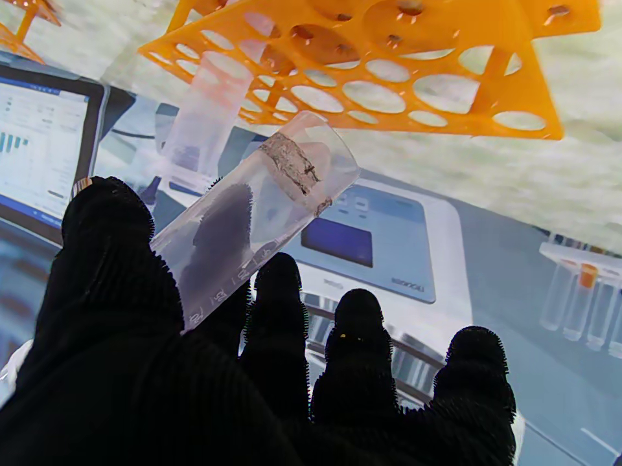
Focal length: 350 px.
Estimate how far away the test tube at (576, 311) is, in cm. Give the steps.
Actual size ≈ 13.1 cm
Edges: (569, 339), (590, 265)
Size in pixels = √((590 − 569)² + (339 − 265)²) = 77 px
Depth = focal length × actual size ÷ size in pixels = 350 × 13.1 ÷ 77 = 59.5 cm
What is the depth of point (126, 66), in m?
0.49
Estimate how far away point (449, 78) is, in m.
0.21
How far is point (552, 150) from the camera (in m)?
0.25
